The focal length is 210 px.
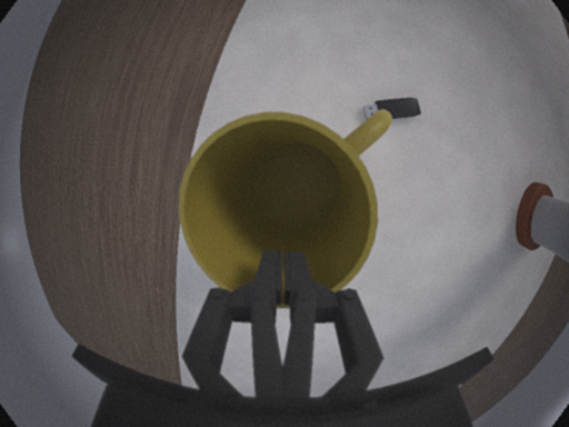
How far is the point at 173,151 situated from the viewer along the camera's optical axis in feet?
3.000

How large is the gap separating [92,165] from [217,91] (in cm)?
155.2

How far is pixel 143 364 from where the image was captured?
159.6cm

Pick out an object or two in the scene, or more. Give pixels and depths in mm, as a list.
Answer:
- mug (281, 198): 188 mm
- USB stick (395, 107): 149 mm

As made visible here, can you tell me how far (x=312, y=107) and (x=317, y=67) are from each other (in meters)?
0.040

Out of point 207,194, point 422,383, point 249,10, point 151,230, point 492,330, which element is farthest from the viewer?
point 151,230

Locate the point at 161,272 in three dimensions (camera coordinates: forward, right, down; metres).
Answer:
(1.120, -0.753, 0.365)

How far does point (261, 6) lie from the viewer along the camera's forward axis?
0.144 metres

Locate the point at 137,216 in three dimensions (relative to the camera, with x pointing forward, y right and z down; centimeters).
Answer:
(104.9, -87.0, 1.6)

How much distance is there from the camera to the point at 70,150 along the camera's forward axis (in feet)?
3.448

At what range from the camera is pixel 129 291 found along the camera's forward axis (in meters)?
1.250

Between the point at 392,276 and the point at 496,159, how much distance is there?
0.179 m

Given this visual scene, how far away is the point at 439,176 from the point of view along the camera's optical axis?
6.42 inches

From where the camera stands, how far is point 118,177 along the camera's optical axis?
3.315ft

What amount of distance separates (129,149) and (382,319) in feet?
4.396

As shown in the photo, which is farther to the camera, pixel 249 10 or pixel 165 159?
pixel 165 159

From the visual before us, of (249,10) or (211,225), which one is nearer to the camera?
(211,225)

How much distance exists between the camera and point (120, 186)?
102.2 centimetres
